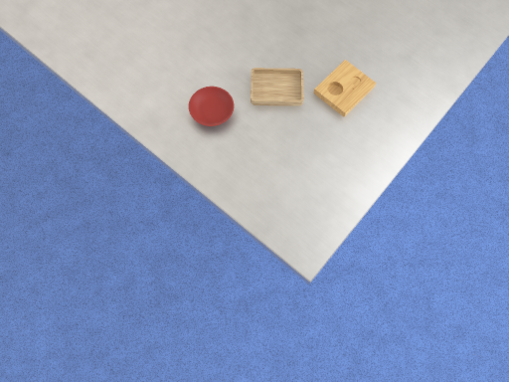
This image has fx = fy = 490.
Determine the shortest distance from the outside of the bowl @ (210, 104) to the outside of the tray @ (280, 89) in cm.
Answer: 4
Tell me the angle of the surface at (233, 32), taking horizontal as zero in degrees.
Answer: 0
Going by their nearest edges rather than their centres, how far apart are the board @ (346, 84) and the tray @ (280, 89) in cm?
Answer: 2
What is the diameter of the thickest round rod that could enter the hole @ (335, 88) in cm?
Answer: 3
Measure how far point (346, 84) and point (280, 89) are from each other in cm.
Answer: 14
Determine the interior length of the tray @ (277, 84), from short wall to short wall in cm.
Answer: 11
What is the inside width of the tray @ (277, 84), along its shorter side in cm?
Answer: 8
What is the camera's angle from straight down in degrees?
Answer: 21
